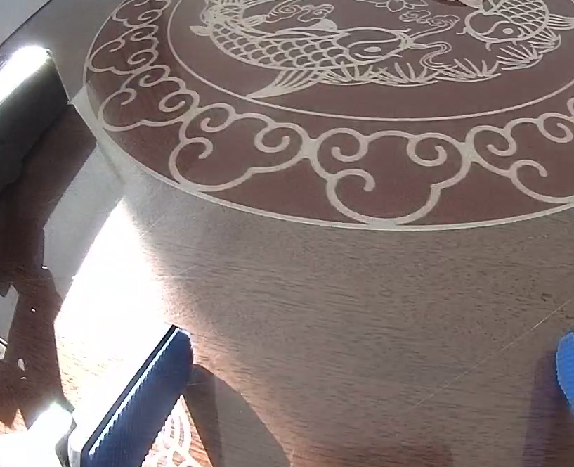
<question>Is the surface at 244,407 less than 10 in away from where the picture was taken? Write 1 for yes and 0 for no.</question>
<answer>1</answer>
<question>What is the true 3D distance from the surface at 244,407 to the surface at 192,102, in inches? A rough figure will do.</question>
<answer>roughly 5 in</answer>
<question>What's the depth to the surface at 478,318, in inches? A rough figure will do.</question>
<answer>Roughly 4 in.</answer>
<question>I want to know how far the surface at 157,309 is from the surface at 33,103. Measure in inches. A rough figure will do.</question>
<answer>It's about 5 in.</answer>
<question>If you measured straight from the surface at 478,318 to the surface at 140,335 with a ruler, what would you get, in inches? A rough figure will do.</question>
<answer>4 in</answer>
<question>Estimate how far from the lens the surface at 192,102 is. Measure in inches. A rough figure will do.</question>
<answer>I'd estimate 7 in.</answer>
